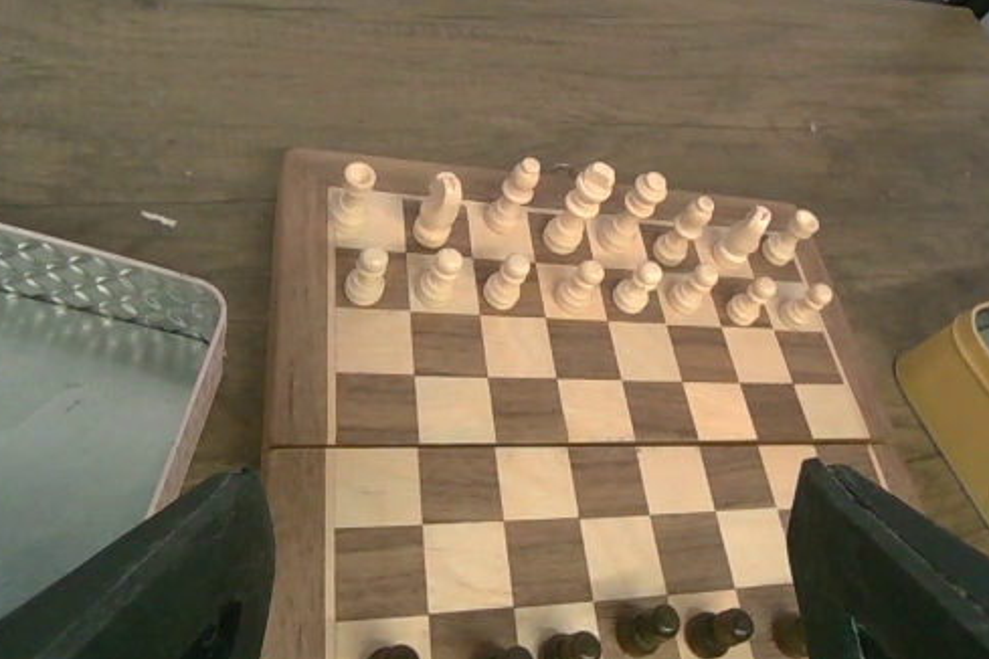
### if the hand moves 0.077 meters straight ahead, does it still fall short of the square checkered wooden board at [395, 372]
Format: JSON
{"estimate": true}

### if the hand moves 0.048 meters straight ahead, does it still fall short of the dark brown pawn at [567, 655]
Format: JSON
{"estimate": true}

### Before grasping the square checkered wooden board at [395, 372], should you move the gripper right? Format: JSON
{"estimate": false}

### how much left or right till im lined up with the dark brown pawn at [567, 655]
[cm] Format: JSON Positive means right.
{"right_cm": 1.2}

